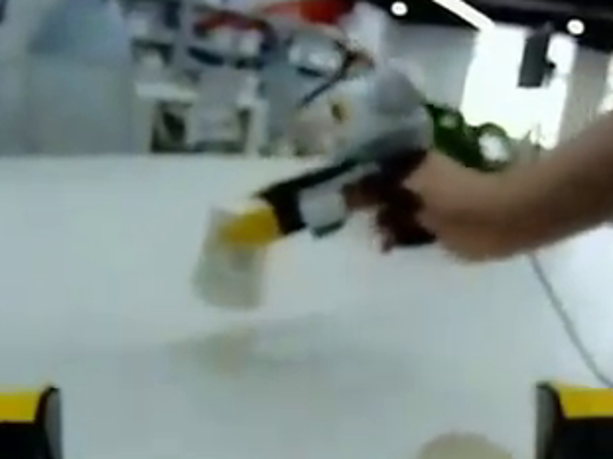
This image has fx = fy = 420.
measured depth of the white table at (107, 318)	410 mm.
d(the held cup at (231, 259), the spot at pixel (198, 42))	5139 mm.
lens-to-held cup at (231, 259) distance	331 mm.
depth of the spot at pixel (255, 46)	5171 mm.
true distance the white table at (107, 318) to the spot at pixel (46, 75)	816 mm.
